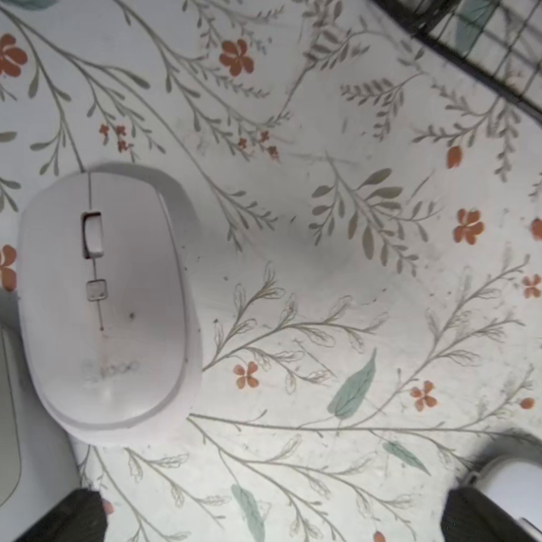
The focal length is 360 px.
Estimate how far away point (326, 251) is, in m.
0.164
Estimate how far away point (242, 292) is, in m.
0.159
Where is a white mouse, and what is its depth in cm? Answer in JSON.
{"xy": [106, 306], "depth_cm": 13.5}
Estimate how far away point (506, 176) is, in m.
0.175
